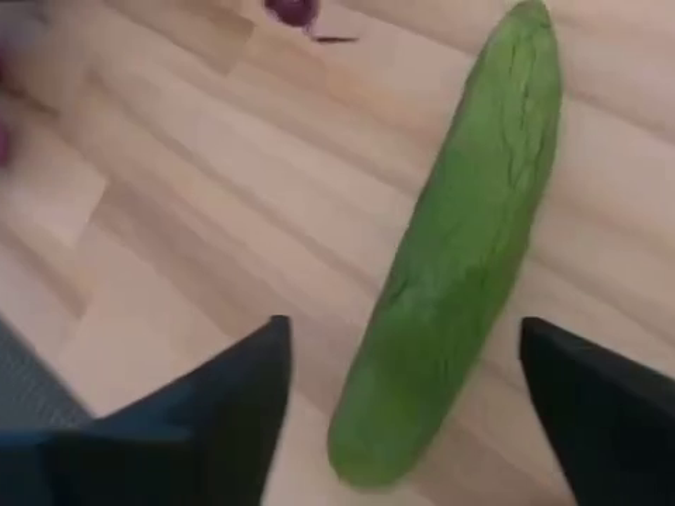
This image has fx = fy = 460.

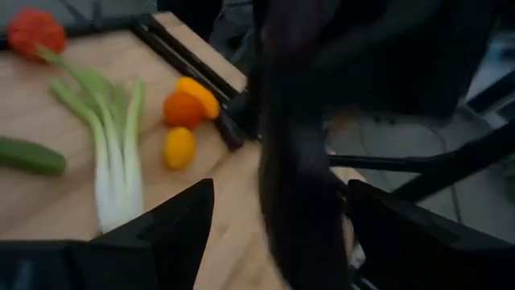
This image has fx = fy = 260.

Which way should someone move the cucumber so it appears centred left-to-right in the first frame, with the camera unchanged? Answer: Left.
